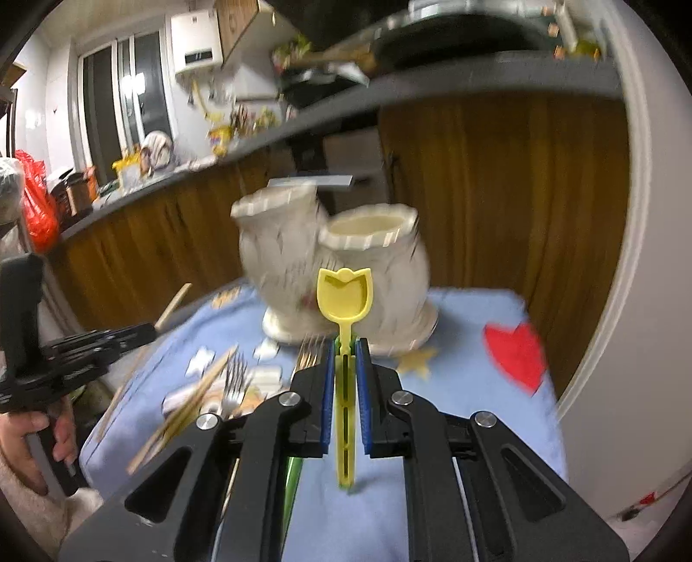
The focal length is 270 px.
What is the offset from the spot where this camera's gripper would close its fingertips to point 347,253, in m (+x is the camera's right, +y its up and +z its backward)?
(0.002, 0.058, -0.060)

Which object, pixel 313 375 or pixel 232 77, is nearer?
pixel 313 375

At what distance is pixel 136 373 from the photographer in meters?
0.256

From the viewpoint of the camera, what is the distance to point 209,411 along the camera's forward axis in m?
0.207

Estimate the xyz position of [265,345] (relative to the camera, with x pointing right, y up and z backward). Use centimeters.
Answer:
(-8.6, -6.9, -28.1)

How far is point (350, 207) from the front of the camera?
0.631 metres

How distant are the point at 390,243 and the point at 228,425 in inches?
5.93

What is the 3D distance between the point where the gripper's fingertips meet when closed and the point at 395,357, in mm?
119

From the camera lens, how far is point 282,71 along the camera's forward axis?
1.213m

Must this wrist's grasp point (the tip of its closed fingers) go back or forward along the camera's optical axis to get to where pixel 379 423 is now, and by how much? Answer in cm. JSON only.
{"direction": "back", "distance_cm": 5.8}

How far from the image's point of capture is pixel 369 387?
0.281 ft

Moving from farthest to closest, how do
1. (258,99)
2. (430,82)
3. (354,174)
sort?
(258,99)
(354,174)
(430,82)

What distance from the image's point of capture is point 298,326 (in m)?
0.256

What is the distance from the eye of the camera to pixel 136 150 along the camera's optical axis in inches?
50.72

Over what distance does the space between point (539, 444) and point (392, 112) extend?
0.500 m

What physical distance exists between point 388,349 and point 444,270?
1.029 ft

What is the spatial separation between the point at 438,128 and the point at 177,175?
1.213 m

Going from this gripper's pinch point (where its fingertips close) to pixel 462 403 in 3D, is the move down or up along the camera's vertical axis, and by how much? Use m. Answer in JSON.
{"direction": "down", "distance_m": 0.055}

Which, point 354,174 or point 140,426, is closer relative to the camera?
point 140,426

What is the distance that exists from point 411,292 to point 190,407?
0.235 metres

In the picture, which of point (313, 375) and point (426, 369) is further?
point (426, 369)

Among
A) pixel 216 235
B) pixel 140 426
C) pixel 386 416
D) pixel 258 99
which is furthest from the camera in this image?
pixel 216 235

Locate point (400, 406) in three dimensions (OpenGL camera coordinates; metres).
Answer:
(0.018, -0.038, -0.074)

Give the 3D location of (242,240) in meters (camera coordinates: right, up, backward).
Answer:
(-0.089, 0.038, -0.224)

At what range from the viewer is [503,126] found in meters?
0.263

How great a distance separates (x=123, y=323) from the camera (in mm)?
1074

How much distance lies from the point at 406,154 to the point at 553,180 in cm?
26.0
